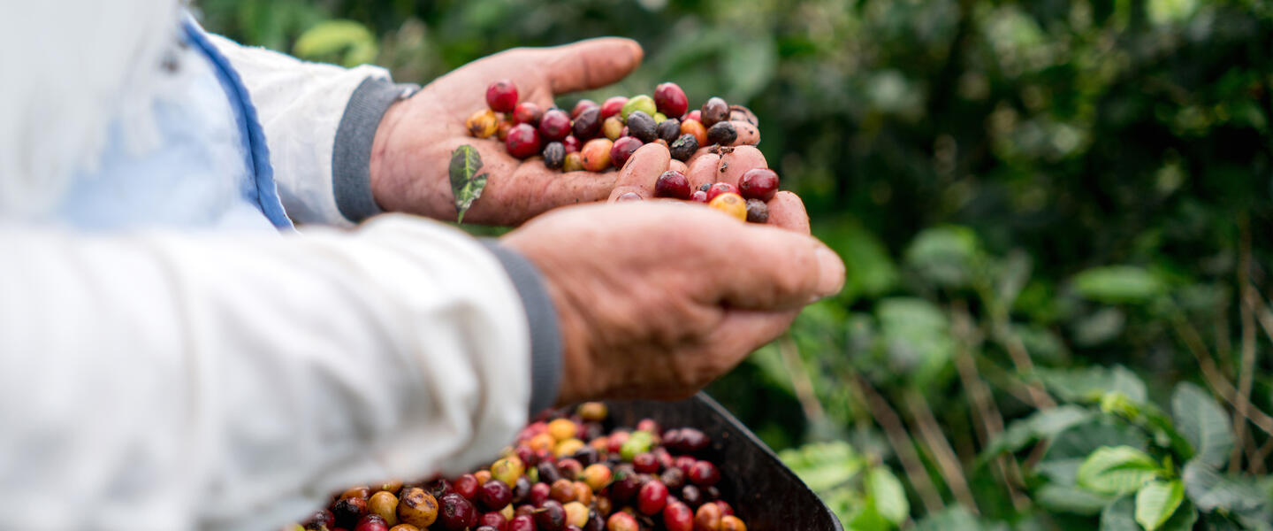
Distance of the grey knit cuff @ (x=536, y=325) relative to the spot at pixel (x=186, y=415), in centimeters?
14.4 centimeters
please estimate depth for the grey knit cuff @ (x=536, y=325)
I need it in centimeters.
40.8 centimeters
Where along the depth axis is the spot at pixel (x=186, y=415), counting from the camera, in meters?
0.356 meters
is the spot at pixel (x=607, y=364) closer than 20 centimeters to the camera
no
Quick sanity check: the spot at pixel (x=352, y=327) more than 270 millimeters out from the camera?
yes
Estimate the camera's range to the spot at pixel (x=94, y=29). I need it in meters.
0.400 meters
